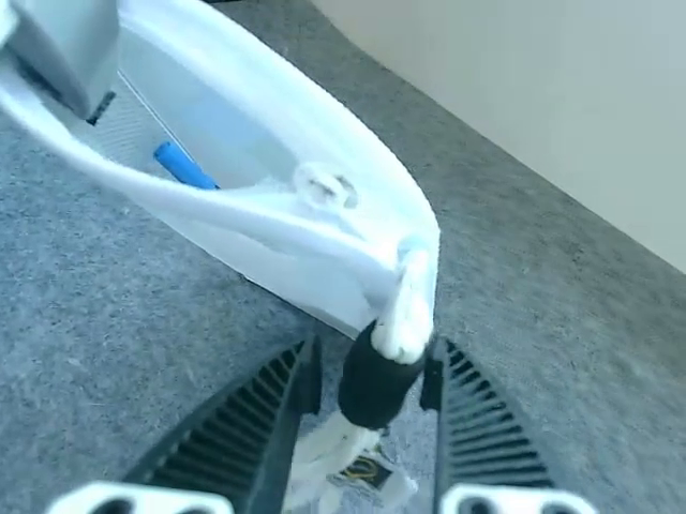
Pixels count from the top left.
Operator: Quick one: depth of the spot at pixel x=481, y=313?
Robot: 0.318m
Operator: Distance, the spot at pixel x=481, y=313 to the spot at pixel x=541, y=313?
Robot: 0.044m
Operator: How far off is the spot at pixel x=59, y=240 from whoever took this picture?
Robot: 0.296m
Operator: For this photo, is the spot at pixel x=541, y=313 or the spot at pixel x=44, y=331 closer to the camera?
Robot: the spot at pixel x=44, y=331
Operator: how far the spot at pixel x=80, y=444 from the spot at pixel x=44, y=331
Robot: 0.069m
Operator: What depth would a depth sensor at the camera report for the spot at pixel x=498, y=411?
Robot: 0.097m
